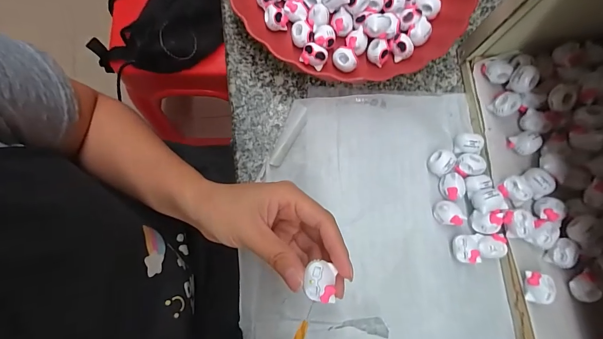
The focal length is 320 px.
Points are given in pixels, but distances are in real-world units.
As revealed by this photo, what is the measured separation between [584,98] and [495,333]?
223 millimetres

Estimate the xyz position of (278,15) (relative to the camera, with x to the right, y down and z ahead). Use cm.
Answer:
(-2.4, -15.5, 31.9)

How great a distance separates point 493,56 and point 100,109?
15.42 inches

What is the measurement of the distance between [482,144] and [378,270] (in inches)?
6.09

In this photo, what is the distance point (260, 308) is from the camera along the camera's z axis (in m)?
0.286

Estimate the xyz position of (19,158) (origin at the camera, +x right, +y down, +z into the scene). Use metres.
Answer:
(-0.176, -0.007, 0.198)

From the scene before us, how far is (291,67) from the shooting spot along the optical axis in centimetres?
33.3

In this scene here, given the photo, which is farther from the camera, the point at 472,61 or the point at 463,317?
the point at 472,61

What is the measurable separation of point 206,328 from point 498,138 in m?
0.350

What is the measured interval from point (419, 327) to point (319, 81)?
25.2 centimetres

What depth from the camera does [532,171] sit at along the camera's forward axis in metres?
0.286

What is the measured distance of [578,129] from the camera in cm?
28.6

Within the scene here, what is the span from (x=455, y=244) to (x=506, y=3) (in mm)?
207

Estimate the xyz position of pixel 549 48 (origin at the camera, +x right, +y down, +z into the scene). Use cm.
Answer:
(23.7, -11.6, 30.3)

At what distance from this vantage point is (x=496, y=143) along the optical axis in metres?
0.304

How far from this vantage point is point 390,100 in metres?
0.318

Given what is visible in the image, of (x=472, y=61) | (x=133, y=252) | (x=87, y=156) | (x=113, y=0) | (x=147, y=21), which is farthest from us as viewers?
(x=113, y=0)

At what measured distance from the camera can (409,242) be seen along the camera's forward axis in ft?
0.974

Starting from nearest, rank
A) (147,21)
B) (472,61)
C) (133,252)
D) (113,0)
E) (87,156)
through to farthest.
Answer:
(133,252) → (87,156) → (472,61) → (147,21) → (113,0)

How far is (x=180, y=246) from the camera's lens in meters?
0.319

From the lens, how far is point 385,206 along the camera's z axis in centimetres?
30.2

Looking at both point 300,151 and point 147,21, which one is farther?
point 147,21

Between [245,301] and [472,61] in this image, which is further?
[472,61]
